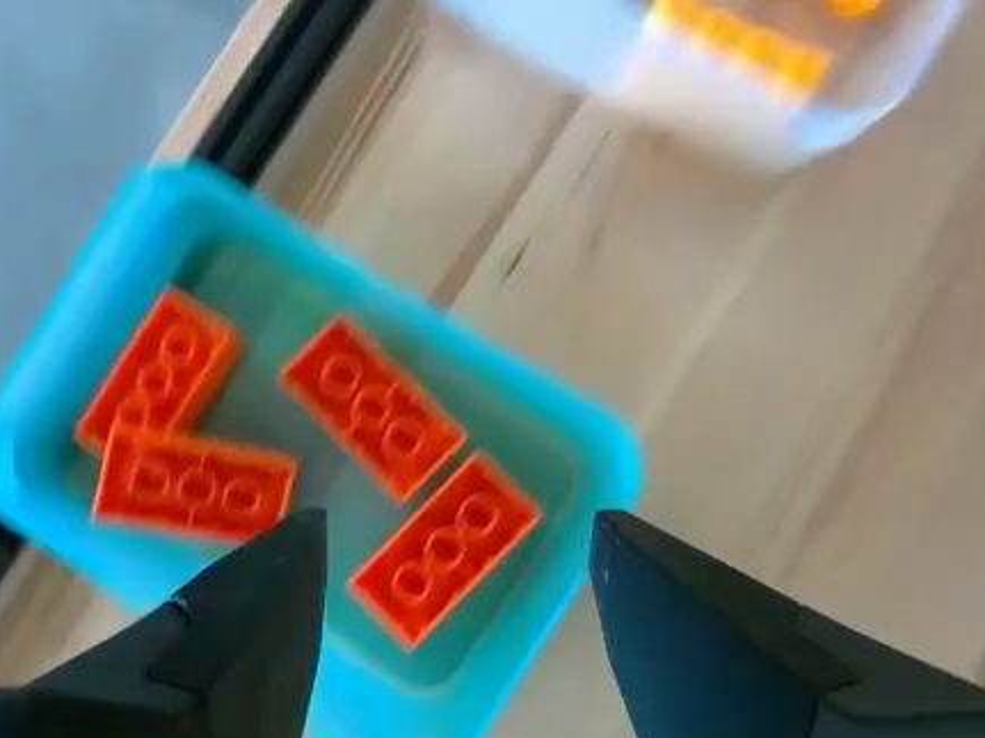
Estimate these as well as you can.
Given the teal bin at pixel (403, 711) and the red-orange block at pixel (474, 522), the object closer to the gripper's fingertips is the red-orange block.
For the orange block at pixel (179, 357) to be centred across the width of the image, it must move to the right.
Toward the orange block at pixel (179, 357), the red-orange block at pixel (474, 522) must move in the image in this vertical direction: up.
